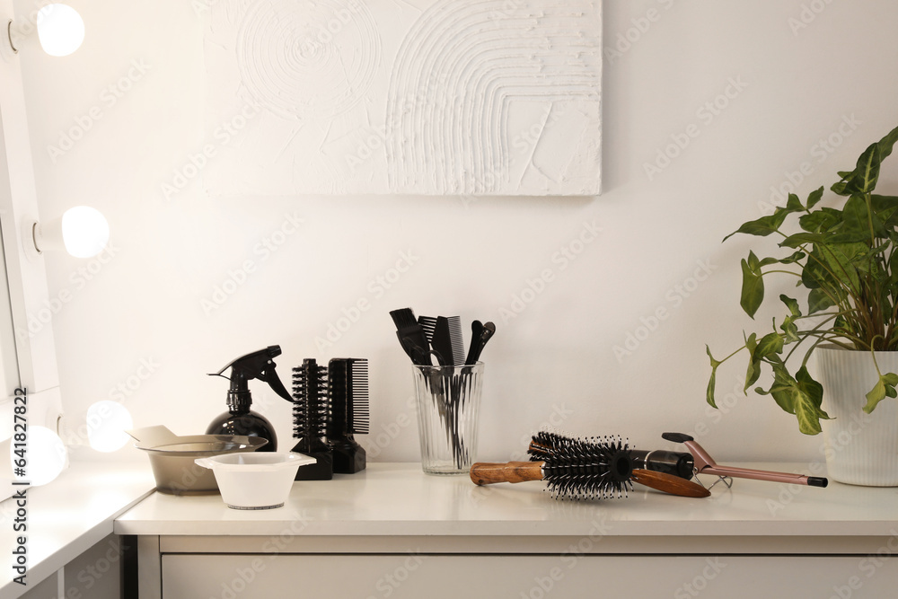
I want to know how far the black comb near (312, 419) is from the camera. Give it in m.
1.36
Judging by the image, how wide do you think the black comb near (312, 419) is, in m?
0.05
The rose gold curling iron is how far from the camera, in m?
1.29
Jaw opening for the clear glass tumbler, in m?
0.08
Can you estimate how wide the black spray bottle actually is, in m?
0.11
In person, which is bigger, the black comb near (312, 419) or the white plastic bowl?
black comb
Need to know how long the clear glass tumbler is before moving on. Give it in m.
0.14
